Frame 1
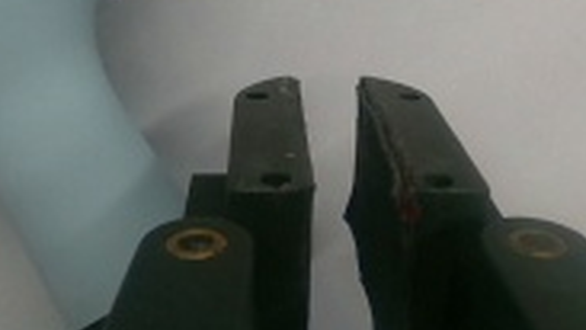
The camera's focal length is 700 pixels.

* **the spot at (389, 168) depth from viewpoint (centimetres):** 9
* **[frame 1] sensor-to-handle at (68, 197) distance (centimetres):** 9
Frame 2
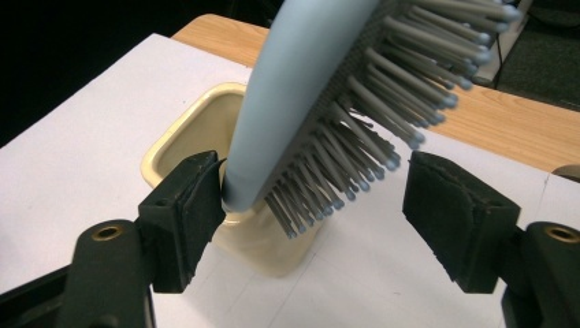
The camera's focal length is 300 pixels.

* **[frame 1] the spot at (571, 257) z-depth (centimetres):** 8
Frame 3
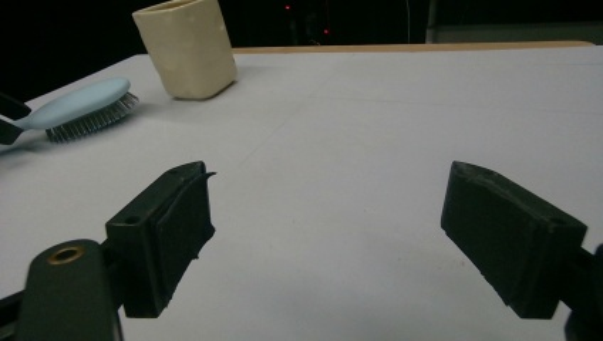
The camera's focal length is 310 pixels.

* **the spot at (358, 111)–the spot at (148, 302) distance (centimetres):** 27
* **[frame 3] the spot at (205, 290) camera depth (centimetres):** 17
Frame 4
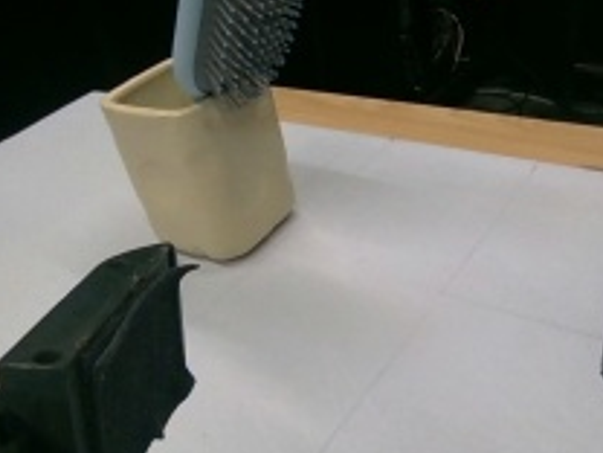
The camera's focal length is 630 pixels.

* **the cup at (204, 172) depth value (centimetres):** 37
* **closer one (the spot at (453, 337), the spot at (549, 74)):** spot at (453, 337)
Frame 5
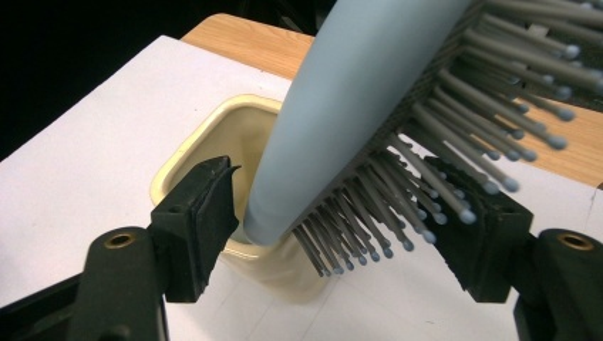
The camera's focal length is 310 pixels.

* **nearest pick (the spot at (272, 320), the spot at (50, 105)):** spot at (272, 320)
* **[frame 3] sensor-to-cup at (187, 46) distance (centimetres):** 35
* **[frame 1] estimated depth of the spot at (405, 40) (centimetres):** 13
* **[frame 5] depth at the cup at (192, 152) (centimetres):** 16
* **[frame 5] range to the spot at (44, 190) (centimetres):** 32
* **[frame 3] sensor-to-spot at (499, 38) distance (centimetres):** 137
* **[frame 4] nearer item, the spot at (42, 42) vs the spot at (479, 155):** spot at (479, 155)
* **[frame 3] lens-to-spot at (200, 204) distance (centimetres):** 9
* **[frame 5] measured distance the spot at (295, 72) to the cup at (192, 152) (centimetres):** 24
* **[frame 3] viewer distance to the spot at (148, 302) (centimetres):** 7
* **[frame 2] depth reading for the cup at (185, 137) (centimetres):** 18
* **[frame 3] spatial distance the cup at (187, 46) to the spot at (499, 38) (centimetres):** 151
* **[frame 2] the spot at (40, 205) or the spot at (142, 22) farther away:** spot at (142, 22)
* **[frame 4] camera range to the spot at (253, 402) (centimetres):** 31
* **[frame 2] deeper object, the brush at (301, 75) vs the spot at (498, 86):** spot at (498, 86)
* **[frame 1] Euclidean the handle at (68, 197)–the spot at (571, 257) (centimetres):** 6
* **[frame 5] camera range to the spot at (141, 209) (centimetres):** 28
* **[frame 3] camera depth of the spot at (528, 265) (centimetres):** 7
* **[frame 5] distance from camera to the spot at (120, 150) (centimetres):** 33
